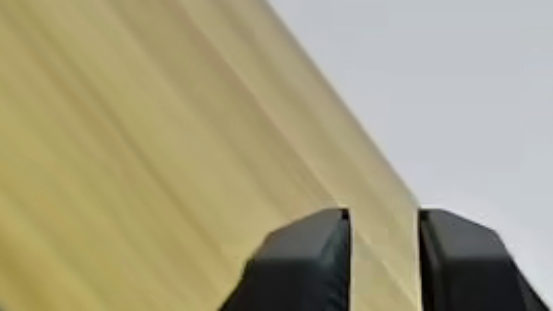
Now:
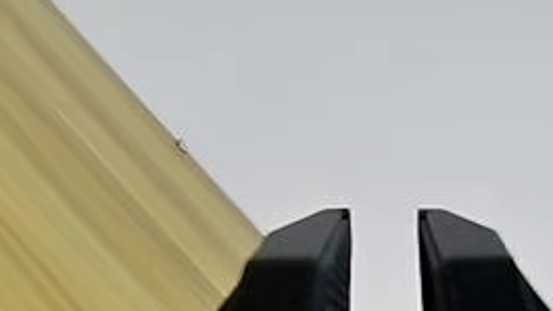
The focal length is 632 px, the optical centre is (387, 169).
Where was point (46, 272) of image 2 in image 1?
[72, 75]
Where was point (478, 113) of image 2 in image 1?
out of view
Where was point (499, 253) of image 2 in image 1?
on the gripper
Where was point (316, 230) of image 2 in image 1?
on the gripper
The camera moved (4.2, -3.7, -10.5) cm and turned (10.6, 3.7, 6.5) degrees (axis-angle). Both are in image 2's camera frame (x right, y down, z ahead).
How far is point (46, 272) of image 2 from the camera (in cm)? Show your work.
Match in image 1: (72, 75)
Lens distortion: small
With the camera's turn undone = (72, 75) rotated by (-10.6, -3.7, -6.5) degrees = (19, 231)
Disparity in y = 231 − 272 = -41 px
Pixels from centre = 231 − 169 = 62 px
Depth = (focal length × move down − pixels from centre × move ahead) ÷ disparity = (632 × (-3.7) − 62 × (-10.5)) ÷ (-41) = (-2338.4 − (-651)) ÷ (-41) = -1687.4 ÷ (-41) = 41.2 cm
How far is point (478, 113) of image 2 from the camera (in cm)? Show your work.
Match in image 1: out of view, so can't triangulate
Estimated depth ≈ 74.0 cm
